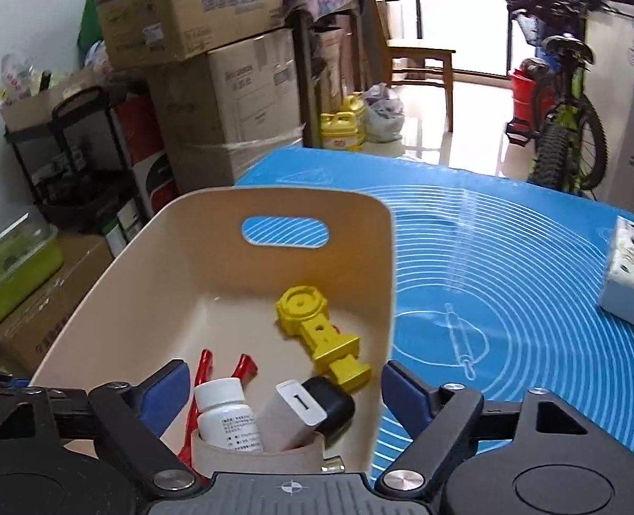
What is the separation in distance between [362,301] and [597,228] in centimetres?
37.8

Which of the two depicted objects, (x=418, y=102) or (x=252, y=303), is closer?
(x=252, y=303)

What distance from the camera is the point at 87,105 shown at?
81.8 cm

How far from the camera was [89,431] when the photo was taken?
75 mm

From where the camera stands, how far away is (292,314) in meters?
0.338

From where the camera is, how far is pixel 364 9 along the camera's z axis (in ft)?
5.288

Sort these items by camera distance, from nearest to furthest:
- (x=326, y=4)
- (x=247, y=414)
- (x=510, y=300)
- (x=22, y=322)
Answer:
(x=247, y=414)
(x=510, y=300)
(x=22, y=322)
(x=326, y=4)

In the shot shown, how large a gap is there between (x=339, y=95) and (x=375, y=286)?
1500 mm

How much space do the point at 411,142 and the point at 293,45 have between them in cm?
80.9

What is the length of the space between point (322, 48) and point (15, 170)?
1187mm

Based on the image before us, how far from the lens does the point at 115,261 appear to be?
0.265m

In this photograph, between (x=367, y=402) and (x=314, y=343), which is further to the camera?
(x=314, y=343)

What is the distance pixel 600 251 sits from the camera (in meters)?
0.405

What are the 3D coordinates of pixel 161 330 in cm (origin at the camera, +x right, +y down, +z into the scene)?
(-13.8, 6.5, 32.5)

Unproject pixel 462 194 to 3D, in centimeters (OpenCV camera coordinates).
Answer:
(20.8, -9.1, 52.3)

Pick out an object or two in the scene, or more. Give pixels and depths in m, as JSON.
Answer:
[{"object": "tape roll", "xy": [251, 461], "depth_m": 0.203}, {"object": "black block", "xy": [335, 409], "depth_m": 0.258}, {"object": "white charger", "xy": [293, 414], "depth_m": 0.225}, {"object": "red clip", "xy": [206, 365], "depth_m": 0.306}, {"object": "bicycle", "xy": [564, 110], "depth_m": 0.786}, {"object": "blue mat", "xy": [527, 308], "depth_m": 0.353}]

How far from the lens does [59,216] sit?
94.4 centimetres

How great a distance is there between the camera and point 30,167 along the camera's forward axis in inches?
37.46
